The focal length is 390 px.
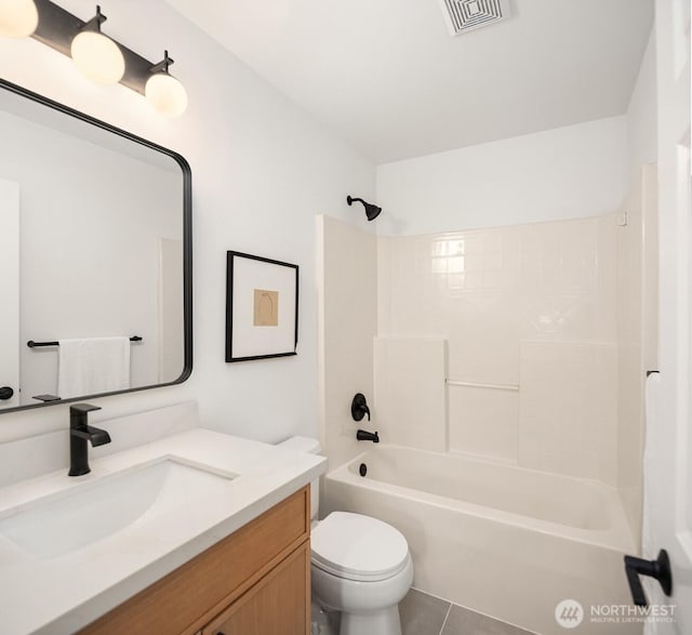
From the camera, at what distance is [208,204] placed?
1.59m

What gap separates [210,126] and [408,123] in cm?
125

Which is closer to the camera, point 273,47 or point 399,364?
point 273,47

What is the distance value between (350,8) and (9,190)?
1.30 metres

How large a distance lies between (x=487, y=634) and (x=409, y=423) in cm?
125

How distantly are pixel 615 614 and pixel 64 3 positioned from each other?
2.87 metres

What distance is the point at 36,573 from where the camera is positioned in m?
0.64

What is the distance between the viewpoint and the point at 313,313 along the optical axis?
88.4 inches

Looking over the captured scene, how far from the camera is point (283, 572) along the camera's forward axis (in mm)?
1060

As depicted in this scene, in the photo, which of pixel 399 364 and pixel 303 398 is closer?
pixel 303 398

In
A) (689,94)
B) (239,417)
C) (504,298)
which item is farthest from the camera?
(504,298)

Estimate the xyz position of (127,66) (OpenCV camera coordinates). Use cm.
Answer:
(-71, -82, 127)

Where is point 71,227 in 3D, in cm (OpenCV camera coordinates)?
(-80, -26, 114)

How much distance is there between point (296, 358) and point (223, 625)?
52.2 inches

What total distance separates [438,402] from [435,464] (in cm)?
41

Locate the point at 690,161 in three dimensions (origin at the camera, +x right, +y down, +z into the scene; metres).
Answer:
(0.50, -0.23, 0.57)

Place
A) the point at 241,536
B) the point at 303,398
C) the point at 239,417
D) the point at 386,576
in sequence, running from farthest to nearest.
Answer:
the point at 303,398 → the point at 239,417 → the point at 386,576 → the point at 241,536

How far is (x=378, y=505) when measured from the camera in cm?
207

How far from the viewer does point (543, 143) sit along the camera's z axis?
2.45 m

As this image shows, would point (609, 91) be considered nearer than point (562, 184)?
Yes

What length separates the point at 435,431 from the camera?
2697 mm

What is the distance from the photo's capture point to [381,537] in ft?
5.44

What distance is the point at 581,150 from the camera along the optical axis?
7.70 ft
